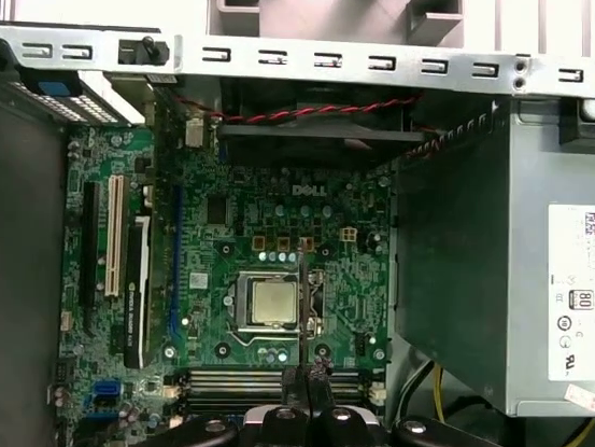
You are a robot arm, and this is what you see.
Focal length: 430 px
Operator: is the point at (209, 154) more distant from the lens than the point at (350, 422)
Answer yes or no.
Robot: yes
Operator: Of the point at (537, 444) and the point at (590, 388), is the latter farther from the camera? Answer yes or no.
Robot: no
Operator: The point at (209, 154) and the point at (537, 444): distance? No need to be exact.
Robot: 323 millimeters
